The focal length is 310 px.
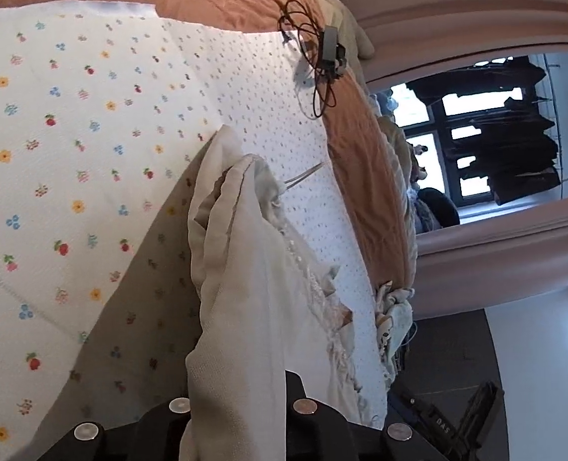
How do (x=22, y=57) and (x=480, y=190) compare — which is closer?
(x=22, y=57)

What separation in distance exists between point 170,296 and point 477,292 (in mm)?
2348

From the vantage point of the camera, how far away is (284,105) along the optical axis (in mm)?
607

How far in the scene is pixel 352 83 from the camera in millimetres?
827

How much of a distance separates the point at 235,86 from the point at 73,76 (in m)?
0.273

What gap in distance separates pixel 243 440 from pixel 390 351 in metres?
1.096

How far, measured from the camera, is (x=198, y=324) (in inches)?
8.08

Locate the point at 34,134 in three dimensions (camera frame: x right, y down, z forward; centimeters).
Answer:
(-12.2, -5.4, 11.3)

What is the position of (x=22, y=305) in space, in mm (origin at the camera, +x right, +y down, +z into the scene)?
(-108, 29, 92)

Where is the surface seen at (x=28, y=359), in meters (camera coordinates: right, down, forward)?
(-0.104, 0.051, 0.086)

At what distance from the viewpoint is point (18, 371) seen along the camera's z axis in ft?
0.259

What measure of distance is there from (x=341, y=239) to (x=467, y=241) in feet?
4.589

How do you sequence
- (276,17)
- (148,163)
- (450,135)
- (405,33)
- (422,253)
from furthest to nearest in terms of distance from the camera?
(450,135)
(422,253)
(405,33)
(276,17)
(148,163)

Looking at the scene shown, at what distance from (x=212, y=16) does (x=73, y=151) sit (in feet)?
1.278

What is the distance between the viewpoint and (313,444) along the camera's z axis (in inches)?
2.52

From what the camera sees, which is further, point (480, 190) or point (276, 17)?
point (480, 190)

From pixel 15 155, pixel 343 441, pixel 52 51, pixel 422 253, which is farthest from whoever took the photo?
pixel 422 253

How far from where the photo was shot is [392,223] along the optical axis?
1.027 meters

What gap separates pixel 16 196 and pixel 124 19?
19.4 cm

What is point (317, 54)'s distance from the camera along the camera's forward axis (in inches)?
26.92

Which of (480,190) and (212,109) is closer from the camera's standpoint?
(212,109)

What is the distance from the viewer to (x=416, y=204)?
226.9 centimetres

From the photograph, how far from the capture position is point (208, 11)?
0.381 metres
